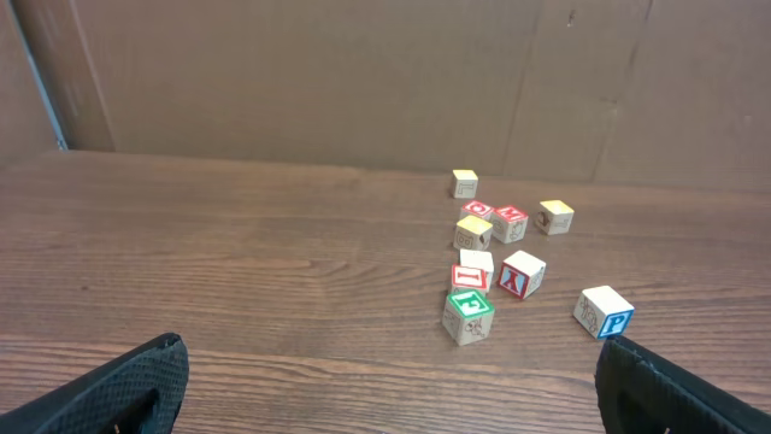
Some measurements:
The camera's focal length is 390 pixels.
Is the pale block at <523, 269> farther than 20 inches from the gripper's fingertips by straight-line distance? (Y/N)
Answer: N
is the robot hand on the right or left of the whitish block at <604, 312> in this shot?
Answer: Left
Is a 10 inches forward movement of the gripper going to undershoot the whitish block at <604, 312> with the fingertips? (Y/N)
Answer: N
